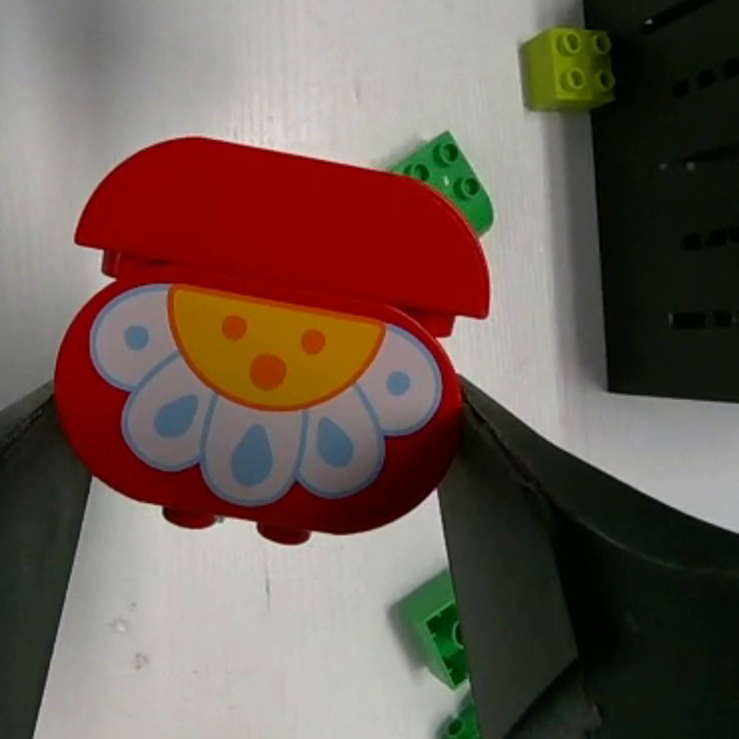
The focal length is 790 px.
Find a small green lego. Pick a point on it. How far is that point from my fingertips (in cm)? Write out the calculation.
Where the fingertips would meet: at (265, 390), depth ≈ 14.9 cm
Small green lego: at (566, 60), depth ≈ 33.9 cm
Ahead = object depth − fingertip depth = 33.9 − 14.9 = 19.0 cm
Right of the fingertips ≈ 12.3 cm
Down from the fingertips ≈ -12.2 cm
Distance = √(ahead² + right² + down²) = √(19.0² + 12.3² + (-12.2)²) = 25.7 cm
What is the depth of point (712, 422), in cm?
37.7
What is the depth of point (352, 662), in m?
0.31
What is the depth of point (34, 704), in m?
0.11
